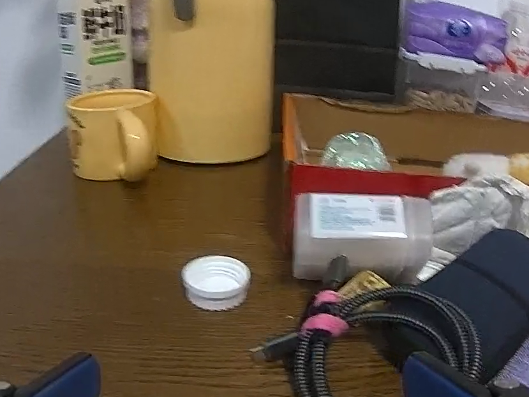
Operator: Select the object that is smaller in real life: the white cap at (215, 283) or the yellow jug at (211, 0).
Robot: white cap
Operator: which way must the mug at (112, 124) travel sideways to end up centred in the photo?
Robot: right
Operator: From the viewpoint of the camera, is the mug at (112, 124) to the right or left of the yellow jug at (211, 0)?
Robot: left
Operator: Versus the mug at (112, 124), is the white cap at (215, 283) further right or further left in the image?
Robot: right
